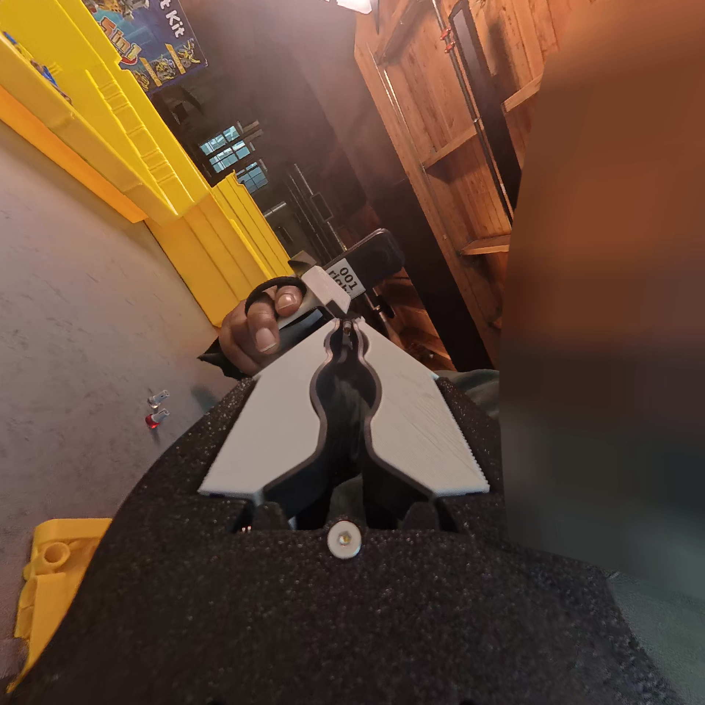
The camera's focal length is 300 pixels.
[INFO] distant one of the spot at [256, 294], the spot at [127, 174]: the spot at [127, 174]
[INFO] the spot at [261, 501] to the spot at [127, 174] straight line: 386mm
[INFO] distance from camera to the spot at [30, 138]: 255mm
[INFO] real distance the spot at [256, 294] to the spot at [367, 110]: 4712mm
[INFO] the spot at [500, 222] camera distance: 3645mm
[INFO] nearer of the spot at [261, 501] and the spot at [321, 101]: the spot at [261, 501]
